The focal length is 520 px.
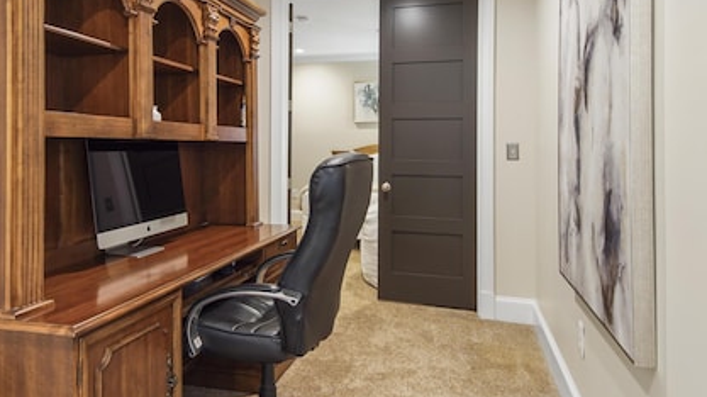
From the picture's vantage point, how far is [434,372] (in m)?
2.87

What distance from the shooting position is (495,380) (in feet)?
9.11

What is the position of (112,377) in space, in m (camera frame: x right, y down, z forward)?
(-0.69, 0.51, 1.47)

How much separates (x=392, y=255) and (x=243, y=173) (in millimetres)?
1559

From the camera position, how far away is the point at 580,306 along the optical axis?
2.22 m

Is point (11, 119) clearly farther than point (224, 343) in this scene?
No

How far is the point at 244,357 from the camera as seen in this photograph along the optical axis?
1.89 m

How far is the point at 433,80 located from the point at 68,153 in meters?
2.66

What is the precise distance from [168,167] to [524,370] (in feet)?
7.06

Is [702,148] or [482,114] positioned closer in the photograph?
[702,148]

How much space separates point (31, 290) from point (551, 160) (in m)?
2.56

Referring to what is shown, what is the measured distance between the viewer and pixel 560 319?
2722 millimetres

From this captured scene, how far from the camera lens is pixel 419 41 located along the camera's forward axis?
3886 mm

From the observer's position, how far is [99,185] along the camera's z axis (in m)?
1.99

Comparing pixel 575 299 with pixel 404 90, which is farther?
pixel 404 90

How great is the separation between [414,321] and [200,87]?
218 centimetres

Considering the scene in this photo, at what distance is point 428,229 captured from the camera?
3.97 m

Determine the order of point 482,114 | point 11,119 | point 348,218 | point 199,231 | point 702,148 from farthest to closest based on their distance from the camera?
point 482,114 → point 199,231 → point 348,218 → point 11,119 → point 702,148

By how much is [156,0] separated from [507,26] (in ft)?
8.29

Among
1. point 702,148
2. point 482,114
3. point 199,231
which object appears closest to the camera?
point 702,148

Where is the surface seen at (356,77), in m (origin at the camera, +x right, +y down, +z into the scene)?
(0.03, -1.74, 7.37)

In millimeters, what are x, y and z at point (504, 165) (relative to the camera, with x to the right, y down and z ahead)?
(1049, -239, 3740)

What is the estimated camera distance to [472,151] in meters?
3.83
